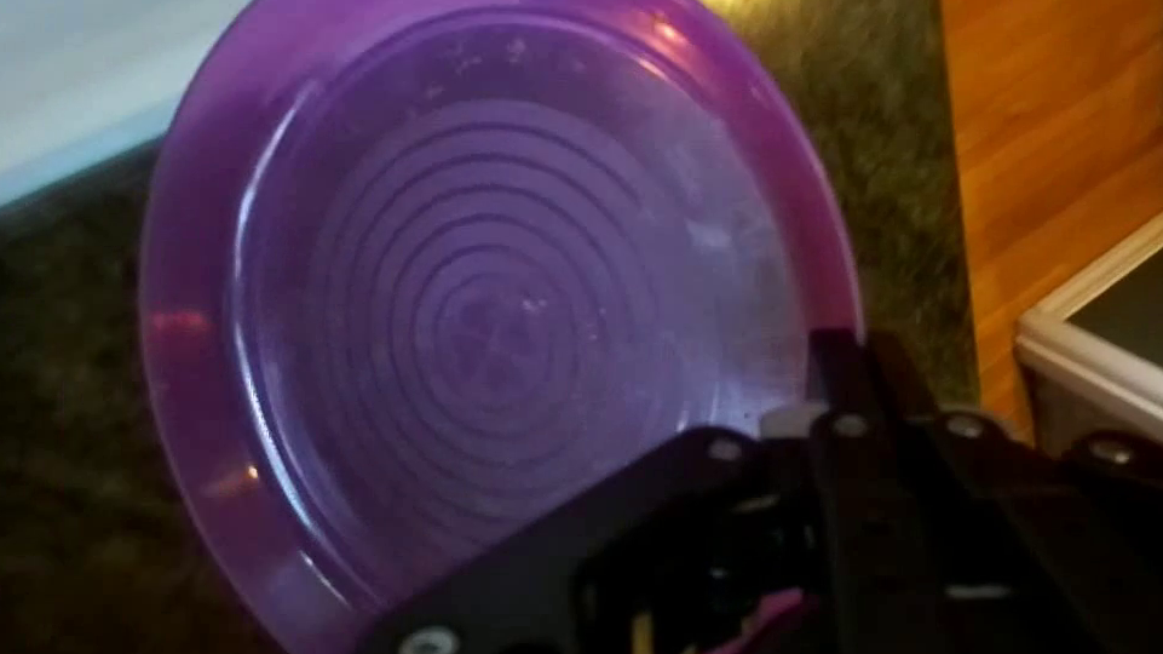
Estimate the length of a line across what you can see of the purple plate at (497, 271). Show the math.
Physical size ≈ 14.5 cm
Edge pixels: (159, 433), (748, 52)
Apparent size = sqrt((748 - 159)^2 + (433 - 52)^2) = 701 px
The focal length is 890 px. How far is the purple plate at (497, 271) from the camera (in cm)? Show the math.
Distance = focal length * physical size / apparent size = 890 * 14.5 / 701 = 18.4 cm
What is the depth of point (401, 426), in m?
0.200
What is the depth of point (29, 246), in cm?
27.4
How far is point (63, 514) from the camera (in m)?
0.302
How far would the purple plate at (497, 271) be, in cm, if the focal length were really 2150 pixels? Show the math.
Distance = focal length * physical size / apparent size = 2150 * 14.5 / 701 = 44.5 cm
